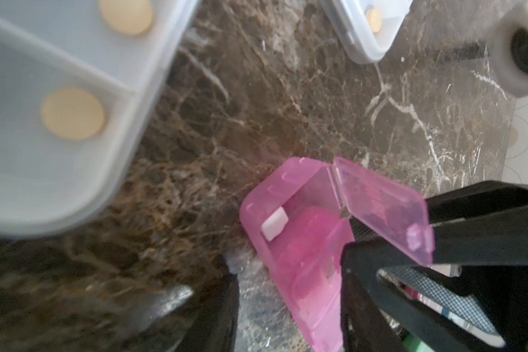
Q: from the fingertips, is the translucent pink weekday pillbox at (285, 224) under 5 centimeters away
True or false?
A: true
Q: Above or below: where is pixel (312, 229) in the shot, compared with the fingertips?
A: above
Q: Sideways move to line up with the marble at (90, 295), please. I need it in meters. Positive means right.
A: -0.056
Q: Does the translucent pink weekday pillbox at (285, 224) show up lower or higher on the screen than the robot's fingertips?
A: higher
